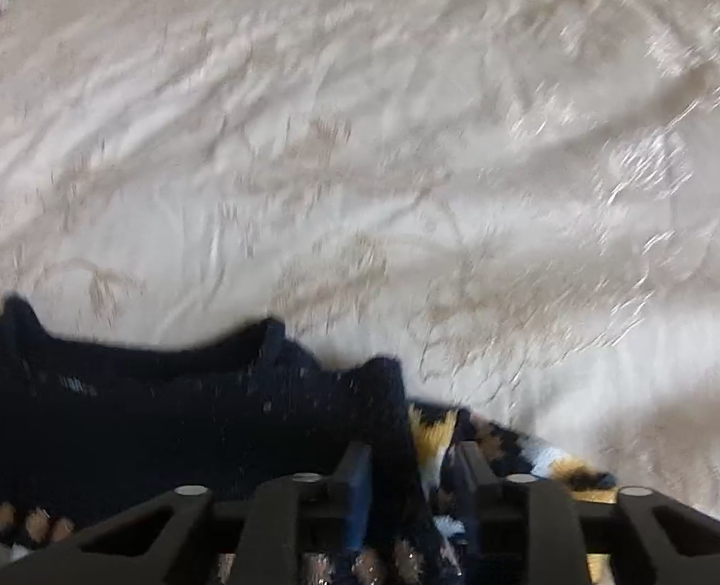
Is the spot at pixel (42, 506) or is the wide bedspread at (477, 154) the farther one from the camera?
The wide bedspread at (477, 154).

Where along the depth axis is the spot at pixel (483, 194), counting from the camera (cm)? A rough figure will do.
23 cm.

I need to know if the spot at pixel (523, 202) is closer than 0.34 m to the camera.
Yes.

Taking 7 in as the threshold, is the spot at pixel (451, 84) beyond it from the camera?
Yes.

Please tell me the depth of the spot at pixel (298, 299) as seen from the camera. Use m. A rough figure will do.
0.22 m.

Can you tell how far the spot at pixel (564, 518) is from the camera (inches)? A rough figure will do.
3 in.

